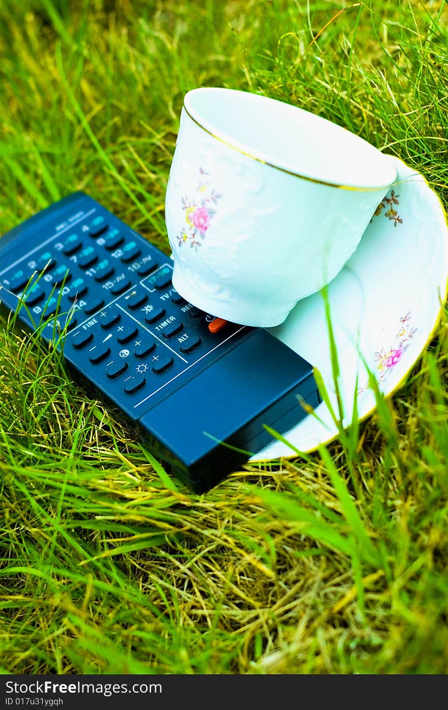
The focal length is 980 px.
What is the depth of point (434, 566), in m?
0.318
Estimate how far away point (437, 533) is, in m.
0.316
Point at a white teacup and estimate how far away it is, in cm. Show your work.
Position in the image: (265, 203)
Opposite edges: (218, 316), (301, 109)
Apparent span = sqrt((301 - 218)**2 + (316 - 109)**2) = 223 px
Actual span ~ 8.0 cm
Distance from the camera = focal length * actual span / apparent span = 980 * 8.0 / 223 = 35.2 cm
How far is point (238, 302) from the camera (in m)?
0.365
